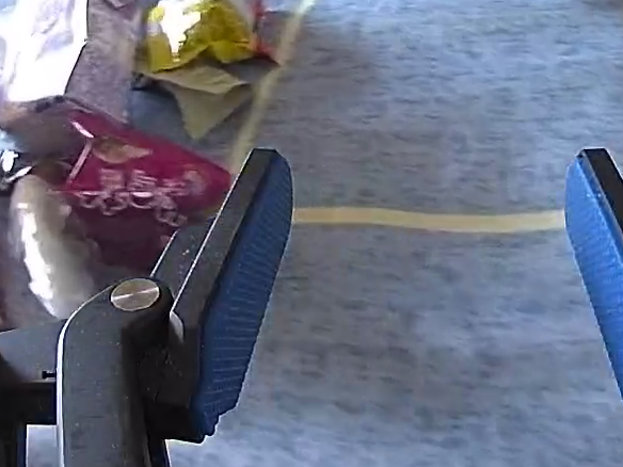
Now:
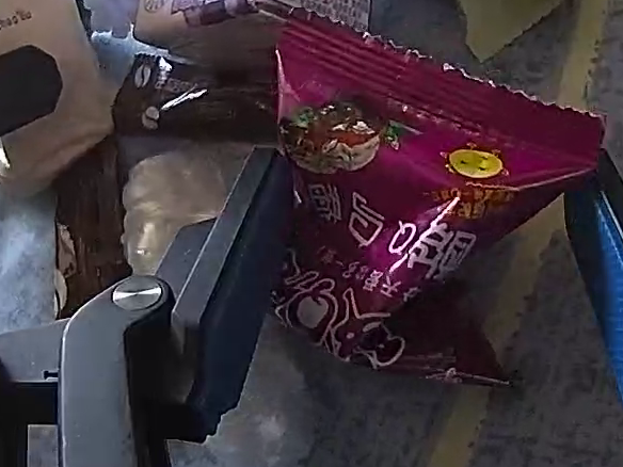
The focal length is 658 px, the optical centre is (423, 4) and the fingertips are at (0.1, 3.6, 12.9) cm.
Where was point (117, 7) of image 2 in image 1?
out of view
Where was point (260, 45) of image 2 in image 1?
[68, 128]
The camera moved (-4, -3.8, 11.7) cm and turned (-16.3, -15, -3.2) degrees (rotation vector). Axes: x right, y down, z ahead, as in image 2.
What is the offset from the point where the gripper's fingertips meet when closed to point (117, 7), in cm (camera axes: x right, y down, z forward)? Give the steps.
In image 1: out of view, so can't triangulate
Depth ≈ 17.4 cm
Right of the camera ≈ -8.8 cm
Down from the camera ≈ 0.1 cm
Offset = (right, down, depth) - fingertips = (-8.8, 0.1, 17.4) - (0.1, 3.6, 12.9) = (-8.9, -3.5, 4.5) cm
Between the fingers? no
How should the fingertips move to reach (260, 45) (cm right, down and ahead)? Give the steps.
In image 1: (68, 128)
Lens distortion: too large to triangulate
Depth ≈ 15.2 cm
Right of the camera = (x - centre x) * depth / focal length = (260 - 423) * 15.2 / 658 = -3.8 cm
Down from the camera = (y - centre y) * depth / focal length = (45 - 4) * 15.2 / 658 = 0.9 cm
Offset = (right, down, depth) - fingertips = (-3.8, 0.9, 15.2) - (0.1, 3.6, 12.9) = (-3.9, -2.7, 2.3) cm
Between the fingers? no
